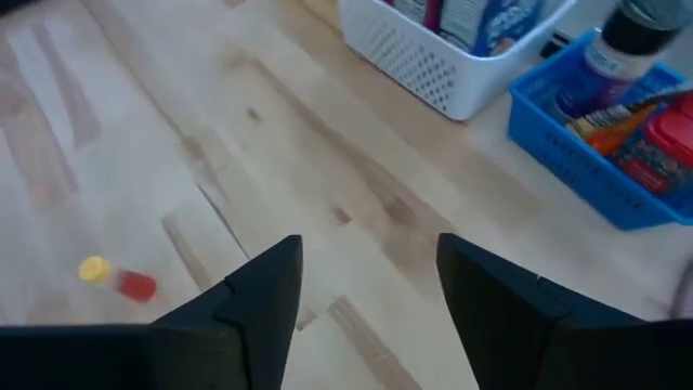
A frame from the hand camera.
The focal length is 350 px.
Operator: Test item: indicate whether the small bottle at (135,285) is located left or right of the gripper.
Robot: Left.
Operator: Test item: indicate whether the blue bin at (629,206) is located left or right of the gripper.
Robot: Right.
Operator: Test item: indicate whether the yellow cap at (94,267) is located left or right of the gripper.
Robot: Left.
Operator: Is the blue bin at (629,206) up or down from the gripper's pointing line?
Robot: Down.
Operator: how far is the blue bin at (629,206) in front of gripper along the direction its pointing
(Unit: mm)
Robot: 138 mm.
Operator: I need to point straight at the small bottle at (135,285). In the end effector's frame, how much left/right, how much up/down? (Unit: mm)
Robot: 166 mm left, then 100 mm down.
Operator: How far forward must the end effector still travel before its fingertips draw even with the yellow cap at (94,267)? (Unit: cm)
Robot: 9.8 cm.
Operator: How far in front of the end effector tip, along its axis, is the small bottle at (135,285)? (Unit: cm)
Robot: 12.3 cm.
